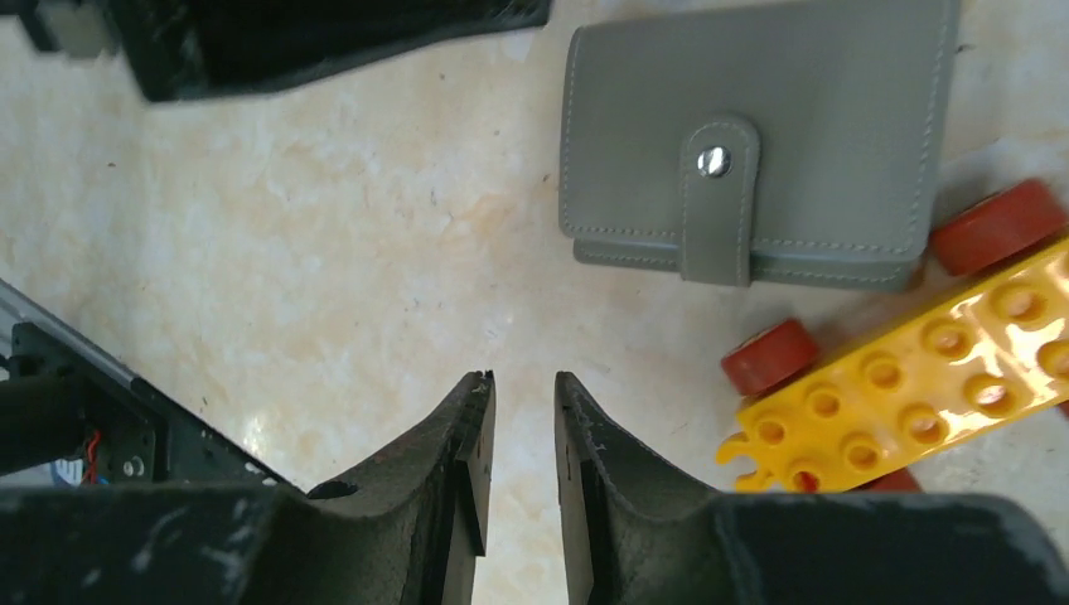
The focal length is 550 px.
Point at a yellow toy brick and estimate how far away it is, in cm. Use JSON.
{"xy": [963, 371], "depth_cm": 13.0}
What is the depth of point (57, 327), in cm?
41.4
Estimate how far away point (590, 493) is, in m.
0.080
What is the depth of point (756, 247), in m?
0.156
